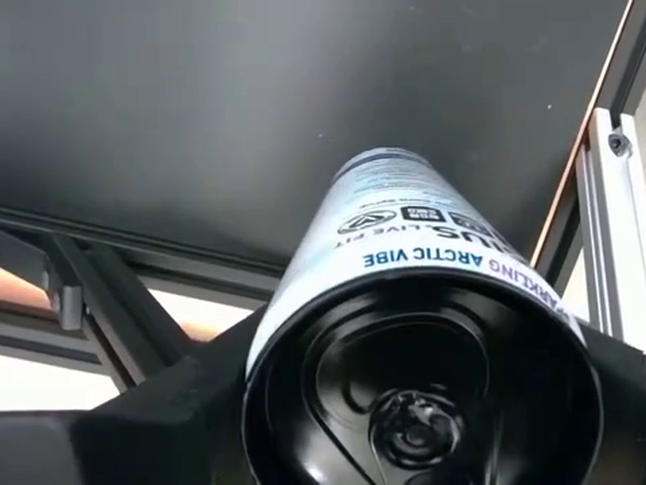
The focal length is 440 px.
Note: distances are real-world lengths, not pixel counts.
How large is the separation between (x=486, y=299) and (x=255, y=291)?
0.544 ft

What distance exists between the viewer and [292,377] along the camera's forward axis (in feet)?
0.234

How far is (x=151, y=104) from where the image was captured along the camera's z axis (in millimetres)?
208

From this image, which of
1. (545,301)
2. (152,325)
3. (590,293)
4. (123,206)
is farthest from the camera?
(123,206)

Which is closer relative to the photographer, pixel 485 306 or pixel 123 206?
pixel 485 306

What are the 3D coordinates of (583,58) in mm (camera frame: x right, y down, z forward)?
(115, -81, 183)

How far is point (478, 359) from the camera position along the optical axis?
0.225ft

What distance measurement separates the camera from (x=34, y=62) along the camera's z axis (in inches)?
8.15

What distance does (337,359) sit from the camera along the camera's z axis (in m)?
0.070

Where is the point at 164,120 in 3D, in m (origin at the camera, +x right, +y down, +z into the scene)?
(-0.073, -0.057, 0.210)

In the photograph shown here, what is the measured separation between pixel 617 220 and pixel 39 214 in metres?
0.275

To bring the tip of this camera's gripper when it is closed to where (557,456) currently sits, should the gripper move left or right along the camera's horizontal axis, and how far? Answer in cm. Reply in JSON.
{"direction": "right", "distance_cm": 2.1}

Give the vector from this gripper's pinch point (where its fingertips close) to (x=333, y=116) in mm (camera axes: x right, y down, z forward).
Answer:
(-14, -79, 95)

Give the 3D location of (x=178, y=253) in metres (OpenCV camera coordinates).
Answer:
(-0.070, 0.006, 0.219)

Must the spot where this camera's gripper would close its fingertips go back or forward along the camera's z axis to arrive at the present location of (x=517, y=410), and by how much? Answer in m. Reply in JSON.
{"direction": "back", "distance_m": 0.038}

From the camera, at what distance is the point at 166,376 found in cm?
7.0

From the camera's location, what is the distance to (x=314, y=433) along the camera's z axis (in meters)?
0.073

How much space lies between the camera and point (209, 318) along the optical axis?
0.228 meters

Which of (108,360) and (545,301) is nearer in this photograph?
(545,301)

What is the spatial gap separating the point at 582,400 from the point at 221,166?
0.604ft

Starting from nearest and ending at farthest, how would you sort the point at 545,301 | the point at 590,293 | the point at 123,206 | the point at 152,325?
the point at 545,301 → the point at 152,325 → the point at 590,293 → the point at 123,206

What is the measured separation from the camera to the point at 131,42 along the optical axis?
0.657 ft

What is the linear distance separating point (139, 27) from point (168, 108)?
0.035 meters

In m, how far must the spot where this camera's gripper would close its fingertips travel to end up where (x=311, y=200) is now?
0.119

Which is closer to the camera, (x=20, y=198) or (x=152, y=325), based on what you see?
(x=152, y=325)

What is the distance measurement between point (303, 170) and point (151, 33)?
8.9cm

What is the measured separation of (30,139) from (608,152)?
0.271 m
